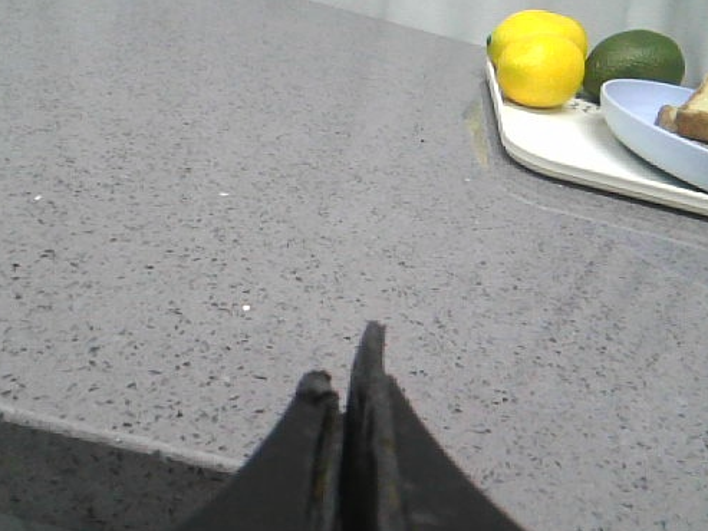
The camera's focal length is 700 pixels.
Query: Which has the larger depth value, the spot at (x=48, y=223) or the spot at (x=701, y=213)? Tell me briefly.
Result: The spot at (x=701, y=213).
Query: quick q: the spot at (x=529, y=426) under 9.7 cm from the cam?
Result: No
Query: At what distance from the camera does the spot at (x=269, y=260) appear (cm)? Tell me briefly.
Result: 27.5 cm, roughly.
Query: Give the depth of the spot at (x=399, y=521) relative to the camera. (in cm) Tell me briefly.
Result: 7.4 cm from the camera.
